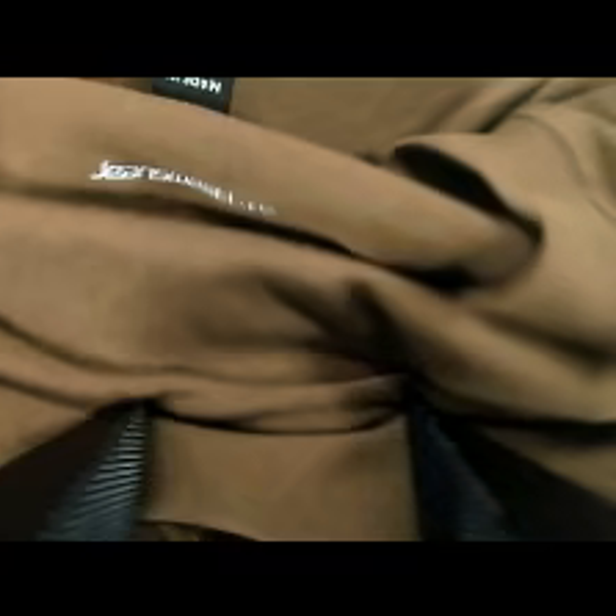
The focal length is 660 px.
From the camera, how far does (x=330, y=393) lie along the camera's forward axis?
106 millimetres

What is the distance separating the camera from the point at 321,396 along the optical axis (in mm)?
106

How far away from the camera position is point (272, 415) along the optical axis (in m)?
0.107

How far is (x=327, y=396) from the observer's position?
10.6 centimetres
